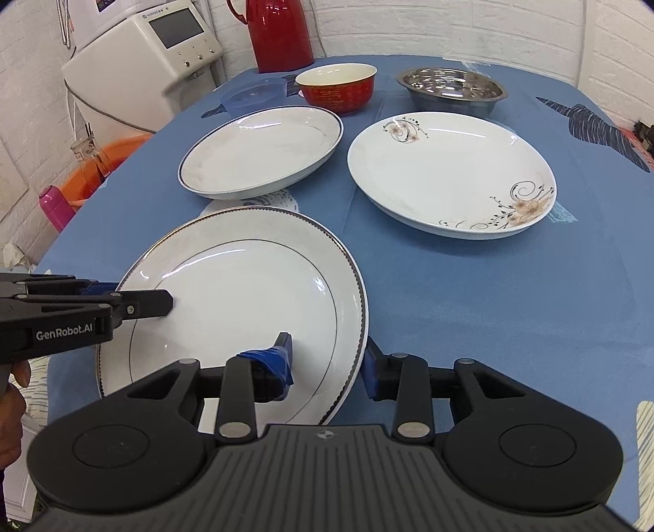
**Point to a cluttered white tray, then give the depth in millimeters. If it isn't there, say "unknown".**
unknown

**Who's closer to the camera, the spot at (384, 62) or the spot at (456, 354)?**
Should be the spot at (456, 354).

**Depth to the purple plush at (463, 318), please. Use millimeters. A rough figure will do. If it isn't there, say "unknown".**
unknown

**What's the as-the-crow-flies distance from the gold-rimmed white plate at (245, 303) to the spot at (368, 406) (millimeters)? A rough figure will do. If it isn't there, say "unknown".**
roughly 91 millimeters

